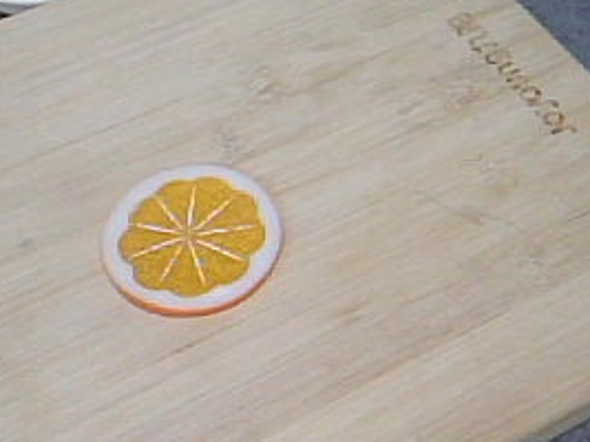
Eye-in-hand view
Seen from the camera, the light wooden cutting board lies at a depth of 34.4 cm.
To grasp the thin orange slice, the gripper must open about 5.6 cm.
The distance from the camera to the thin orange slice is 34.9 cm.
